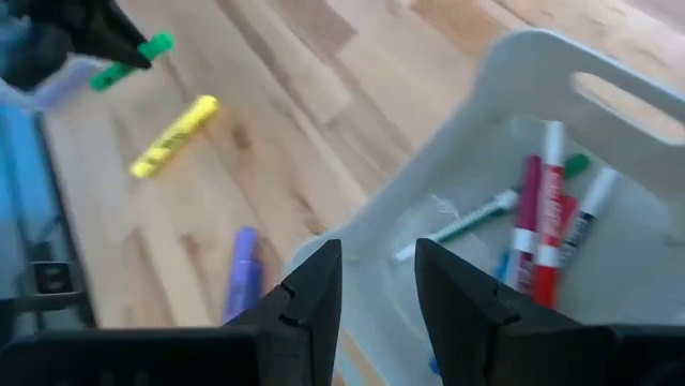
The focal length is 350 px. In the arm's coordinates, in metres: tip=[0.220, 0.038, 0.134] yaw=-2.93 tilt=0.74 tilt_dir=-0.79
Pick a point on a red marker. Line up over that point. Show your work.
Red marker: pixel (548, 258)
Where the gripper would land: (460, 268)
Offset right in the picture ≈ 0.053 m
Offset up in the picture ≈ 0.004 m
Picture right, in the arm's axes = (cos(yaw), sin(yaw)) = (cos(-2.93), sin(-2.93)) = (-0.978, -0.210)
Picture up, in the arm's axes = (-sin(yaw), cos(yaw)) = (0.210, -0.978)
Move = offset right · picture right + offset up · picture up = 0.053 · (-0.978, -0.210) + 0.004 · (0.210, -0.978) = (-0.051, -0.015) m
Goal = tip + move = (0.220, 0.038) + (-0.051, -0.015) = (0.169, 0.023) m
Length of the move = √((-0.051)² + (-0.015)²) = 0.053 m
Already lined up (within 0.02 m)? 0.053 ≥ 0.02, so no
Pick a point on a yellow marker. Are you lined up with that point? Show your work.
Yellow marker: pixel (167, 144)
Where the gripper would land: (460, 268)
Offset right in the picture ≈ -0.290 m
Offset up in the picture ≈ 0.135 m
Picture right, in the arm's axes = (cos(yaw), sin(yaw)) = (cos(-2.93), sin(-2.93)) = (-0.978, -0.210)
Picture up, in the arm's axes = (-sin(yaw), cos(yaw)) = (0.210, -0.978)
Move = offset right · picture right + offset up · picture up = -0.290 · (-0.978, -0.210) + 0.135 · (0.210, -0.978) = (0.312, -0.071) m
Goal = tip + move = (0.220, 0.038) + (0.312, -0.071) = (0.532, -0.033) m
Length of the move = √(0.312² + (-0.071)²) = 0.320 m
Lined up (within 0.02 m)? 0.320 ≥ 0.02, so no
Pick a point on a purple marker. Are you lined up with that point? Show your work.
Purple marker: pixel (243, 295)
Where the gripper would land: (460, 268)
Offset right in the picture ≈ -0.174 m
Offset up in the picture ≈ -0.020 m
Picture right, in the arm's axes = (cos(yaw), sin(yaw)) = (cos(-2.93), sin(-2.93)) = (-0.978, -0.210)
Picture up, in the arm's axes = (-sin(yaw), cos(yaw)) = (0.210, -0.978)
Move = offset right · picture right + offset up · picture up = -0.174 · (-0.978, -0.210) + (-0.020) · (0.210, -0.978) = (0.166, 0.056) m
Goal = tip + move = (0.220, 0.038) + (0.166, 0.056) = (0.386, 0.094) m
Length of the move = √(0.166² + 0.056²) = 0.175 m
Lined up (within 0.02 m)? 0.175 ≥ 0.02, so no
